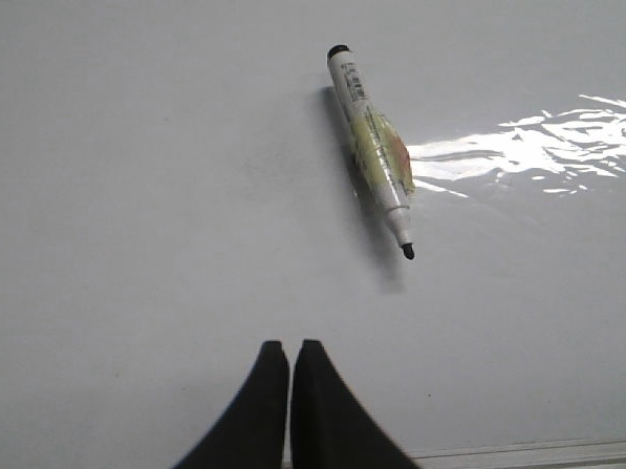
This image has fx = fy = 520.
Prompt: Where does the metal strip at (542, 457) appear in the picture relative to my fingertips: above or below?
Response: In the picture, the metal strip at (542, 457) is below the fingertips.

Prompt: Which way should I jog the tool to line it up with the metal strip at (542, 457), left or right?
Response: Right, that's it.

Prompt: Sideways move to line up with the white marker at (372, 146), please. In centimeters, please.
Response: Looks like 4.5 centimeters right.

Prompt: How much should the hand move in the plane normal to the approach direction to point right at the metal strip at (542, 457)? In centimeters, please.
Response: Move the gripper 11.4 centimeters right and 10.5 centimeters down.

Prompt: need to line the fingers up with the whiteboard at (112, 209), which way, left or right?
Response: The whiteboard at (112, 209)? left.

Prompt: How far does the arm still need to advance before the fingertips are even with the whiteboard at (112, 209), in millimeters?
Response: 185 millimeters from the fingertips.

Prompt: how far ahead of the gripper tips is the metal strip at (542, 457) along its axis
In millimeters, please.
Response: 84 millimeters ahead.

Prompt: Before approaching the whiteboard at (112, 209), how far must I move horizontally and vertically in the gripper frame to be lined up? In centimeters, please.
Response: To line the gripper up with the whiteboard at (112, 209) in its own frame, it should move 9.9 centimeters left and 2.0 centimeters down.

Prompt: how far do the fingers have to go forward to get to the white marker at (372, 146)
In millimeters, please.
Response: The white marker at (372, 146) is 169 millimeters ahead.

